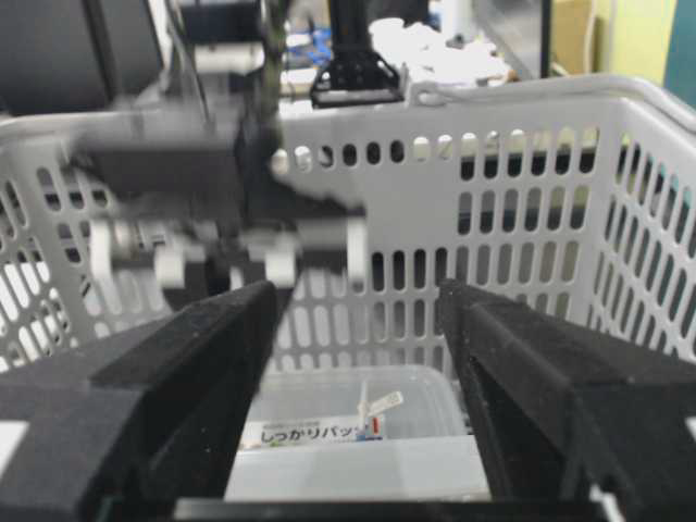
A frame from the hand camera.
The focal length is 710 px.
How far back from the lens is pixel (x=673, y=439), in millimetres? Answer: 77mm
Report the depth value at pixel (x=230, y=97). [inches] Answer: 12.5in
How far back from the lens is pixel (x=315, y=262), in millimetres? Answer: 340mm
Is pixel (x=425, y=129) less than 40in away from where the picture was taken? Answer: yes
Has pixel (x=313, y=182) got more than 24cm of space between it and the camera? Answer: yes
